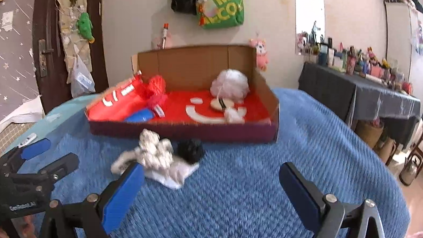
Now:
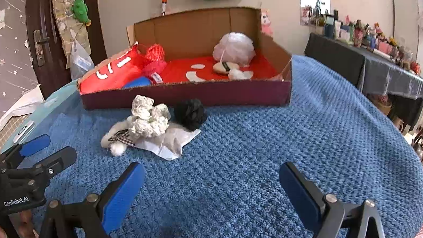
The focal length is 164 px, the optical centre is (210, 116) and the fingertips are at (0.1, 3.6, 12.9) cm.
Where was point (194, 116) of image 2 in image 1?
[194, 153]
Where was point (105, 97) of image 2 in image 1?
[113, 126]
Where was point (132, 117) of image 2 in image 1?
[140, 149]
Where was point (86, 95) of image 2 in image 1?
[95, 122]
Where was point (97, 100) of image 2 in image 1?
[105, 128]
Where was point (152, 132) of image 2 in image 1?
[160, 165]
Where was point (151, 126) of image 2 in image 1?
[158, 160]
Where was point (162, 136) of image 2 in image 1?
[168, 169]
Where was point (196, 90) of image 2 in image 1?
[197, 130]
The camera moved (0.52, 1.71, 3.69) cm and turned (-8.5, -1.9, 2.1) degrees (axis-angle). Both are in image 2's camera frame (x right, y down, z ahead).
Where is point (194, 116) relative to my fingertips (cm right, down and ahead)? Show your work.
Match in image 1: (194, 153)
Lens distortion: too large to triangulate
Depth by eye ~ 17.4 cm
Right of the camera = (x - centre x) * depth / focal length = (194 - 210) * 17.4 / 164 = -1.7 cm
Down from the camera = (y - centre y) * depth / focal length = (116 - 116) * 17.4 / 164 = 0.0 cm
Offset = (right, down, depth) - fingertips = (-1.7, 0.0, 17.4) - (0.1, 3.6, 12.9) = (-1.8, -3.6, 4.5) cm
Would closing now pinch that exact spot? no
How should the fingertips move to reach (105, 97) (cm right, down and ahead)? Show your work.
Match in image 1: (113, 126)
Lens distortion: too large to triangulate
Depth by eye ~ 22.1 cm
Right of the camera ~ -16.8 cm
Down from the camera ~ -3.1 cm
Offset = (right, down, depth) - fingertips = (-16.8, -3.1, 22.1) - (0.1, 3.6, 12.9) = (-16.9, -6.7, 9.2) cm
Would closing now pinch that exact spot? no
